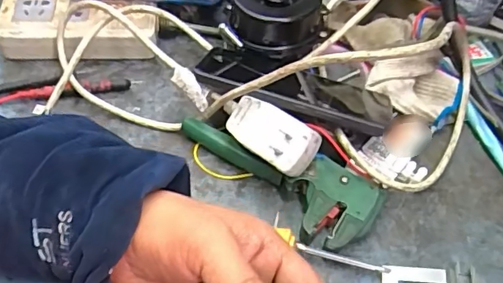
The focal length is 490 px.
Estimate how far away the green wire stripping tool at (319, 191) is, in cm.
39.9
